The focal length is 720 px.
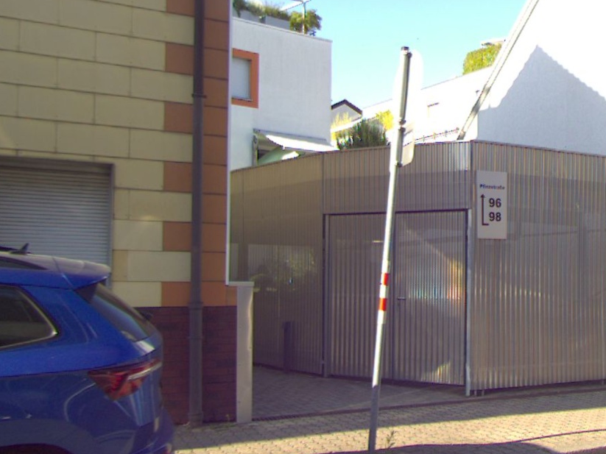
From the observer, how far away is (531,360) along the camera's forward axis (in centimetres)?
874

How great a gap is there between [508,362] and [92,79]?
18.1 feet

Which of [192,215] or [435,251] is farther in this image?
[435,251]

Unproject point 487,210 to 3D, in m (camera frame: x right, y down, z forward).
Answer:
(2.26, -0.21, 8.63)

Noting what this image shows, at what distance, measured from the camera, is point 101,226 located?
23.5 ft

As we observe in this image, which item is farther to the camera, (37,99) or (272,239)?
(272,239)

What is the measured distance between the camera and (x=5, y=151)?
6.74 metres

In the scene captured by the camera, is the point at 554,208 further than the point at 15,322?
Yes

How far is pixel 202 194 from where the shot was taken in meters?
7.22

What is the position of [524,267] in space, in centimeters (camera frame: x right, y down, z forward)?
(277, 49, 875)

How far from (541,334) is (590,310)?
1745mm

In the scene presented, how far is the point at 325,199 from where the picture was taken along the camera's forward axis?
9.81 m

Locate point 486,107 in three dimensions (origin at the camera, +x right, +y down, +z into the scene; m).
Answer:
(4.38, -2.74, 16.93)

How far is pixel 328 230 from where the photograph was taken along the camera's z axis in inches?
381

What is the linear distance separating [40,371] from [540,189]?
265 inches

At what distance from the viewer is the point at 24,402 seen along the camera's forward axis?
373 cm

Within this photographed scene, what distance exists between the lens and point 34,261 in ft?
23.0

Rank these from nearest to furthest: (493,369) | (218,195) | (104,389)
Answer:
(104,389) → (218,195) → (493,369)

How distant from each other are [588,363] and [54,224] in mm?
6561

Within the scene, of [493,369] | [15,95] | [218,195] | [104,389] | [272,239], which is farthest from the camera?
[272,239]

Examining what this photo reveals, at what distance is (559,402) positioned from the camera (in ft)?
28.2

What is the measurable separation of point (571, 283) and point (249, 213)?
16.1 feet

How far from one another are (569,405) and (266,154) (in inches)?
840
